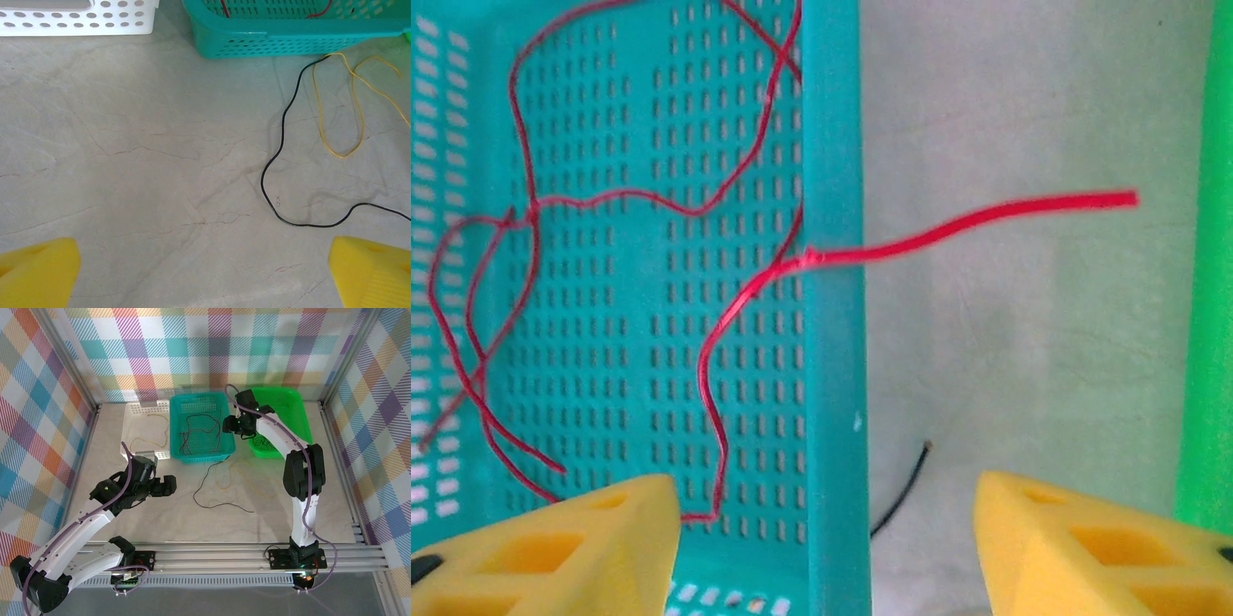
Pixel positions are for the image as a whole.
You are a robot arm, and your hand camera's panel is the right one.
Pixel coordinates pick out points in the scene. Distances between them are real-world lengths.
Based on this photo, what's the distance between the spot at pixel (987, 318) and the spot at pixel (893, 429)? No need to be exact.
Answer: 59mm
please estimate depth for the teal basket @ (833, 385)
No need to be exact.
Answer: 108mm
Depth reading at the spot at pixel (987, 318)? No need to be exact.
Answer: 201mm
Which would the camera see as farther away: the spot at pixel (893, 429) or the spot at pixel (1226, 197)?
Answer: the spot at pixel (893, 429)
Kindly provide the distance between the spot at pixel (950, 312) and the teal basket @ (833, 385). No need to be exact.
Answer: 110mm
Along the viewing direction, how far away is the spot at pixel (877, 566)? No need to be exact.
Answer: 209mm
How much is the distance from the spot at pixel (877, 566) to the spot at pixel (1059, 29)? No need to be exact.
Answer: 230mm
